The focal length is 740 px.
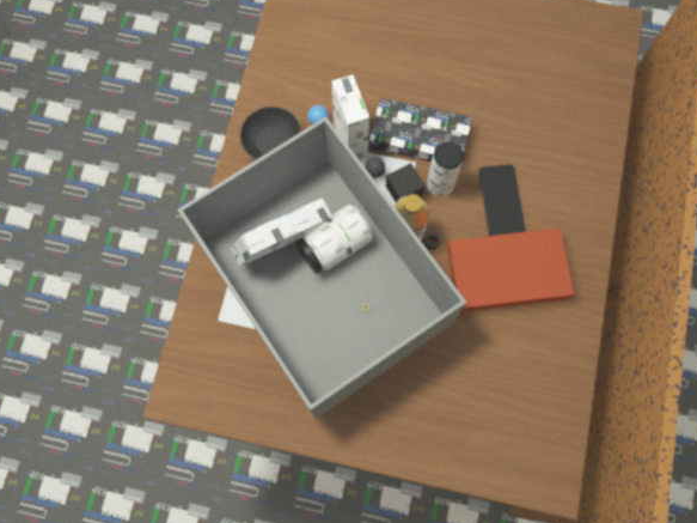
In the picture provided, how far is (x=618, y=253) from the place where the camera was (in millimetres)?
1569

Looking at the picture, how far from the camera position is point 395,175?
54.43 inches

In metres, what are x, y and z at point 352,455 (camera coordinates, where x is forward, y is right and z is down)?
(1.290, 0.006, 0.336)

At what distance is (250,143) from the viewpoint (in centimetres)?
144.9

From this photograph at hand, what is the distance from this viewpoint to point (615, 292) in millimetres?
1534

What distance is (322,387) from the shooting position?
1320 mm

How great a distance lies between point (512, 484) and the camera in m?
1.275

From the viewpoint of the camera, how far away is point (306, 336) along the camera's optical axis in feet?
4.418

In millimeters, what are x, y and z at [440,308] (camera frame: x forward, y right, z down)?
(1341, 165, 84)

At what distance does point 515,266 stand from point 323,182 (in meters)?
0.394

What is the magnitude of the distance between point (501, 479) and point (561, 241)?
436mm

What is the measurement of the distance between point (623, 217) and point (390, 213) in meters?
0.606

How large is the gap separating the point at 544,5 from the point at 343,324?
788mm

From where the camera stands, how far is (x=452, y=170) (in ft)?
4.291

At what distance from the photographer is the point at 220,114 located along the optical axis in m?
2.445

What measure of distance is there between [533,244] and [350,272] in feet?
1.104

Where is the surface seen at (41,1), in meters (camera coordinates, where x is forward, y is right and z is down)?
(2.576, -1.071, -0.904)

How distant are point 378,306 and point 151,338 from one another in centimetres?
109.5
